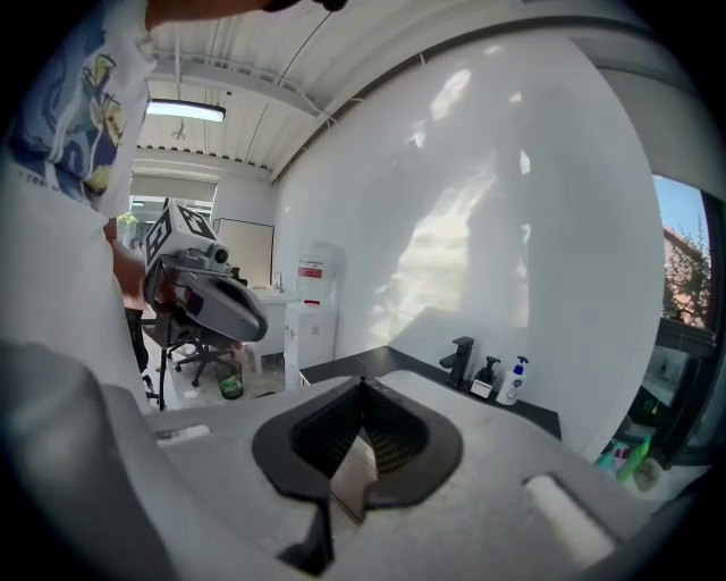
The depth of the point at 455,163 is 612 millimetres.
The range from the camera to the point at 231,255 is 2339 millimetres.
The distance separating the point at 455,163 and the point at 313,179 is roughly 1580 millimetres.
Of the point at 313,179 and the point at 444,227, the lower depth value goes to the point at 444,227.
Looking at the point at 214,322 and the point at 347,186, what sits nearer the lens is the point at 214,322.
The camera is separated from the point at 327,190 by 1424 millimetres.
